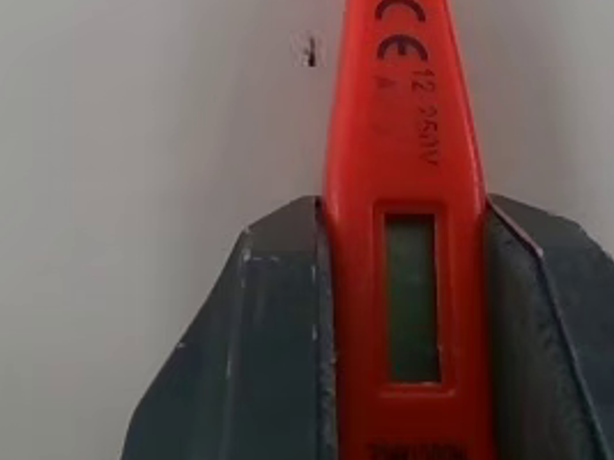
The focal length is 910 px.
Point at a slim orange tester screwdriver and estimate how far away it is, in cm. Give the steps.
Position in the image: (394, 86)
Endpoints: (322, 201), (486, 197)
Size in the image = sqrt((486 - 322)^2 + (201 - 197)^2) = 164 px
Physical size ≈ 1.6 cm
Depth = focal length * physical size / size in the image = 910 * 1.6 / 164 = 8.9 cm
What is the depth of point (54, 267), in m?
0.098
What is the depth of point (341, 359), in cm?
8.3
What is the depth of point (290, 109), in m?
0.102
